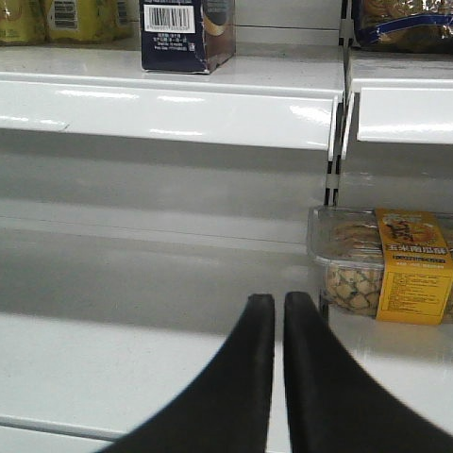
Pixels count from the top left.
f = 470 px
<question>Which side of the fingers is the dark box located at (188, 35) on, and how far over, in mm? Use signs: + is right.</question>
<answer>-51</answer>
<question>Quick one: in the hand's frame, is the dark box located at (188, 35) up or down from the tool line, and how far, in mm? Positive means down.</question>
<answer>-69</answer>
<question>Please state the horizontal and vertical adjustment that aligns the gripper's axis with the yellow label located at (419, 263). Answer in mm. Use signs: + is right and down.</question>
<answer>[+157, +159]</answer>
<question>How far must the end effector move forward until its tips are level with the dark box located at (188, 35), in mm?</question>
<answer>207</answer>
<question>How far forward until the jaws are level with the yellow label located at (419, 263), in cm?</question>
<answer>34.1</answer>
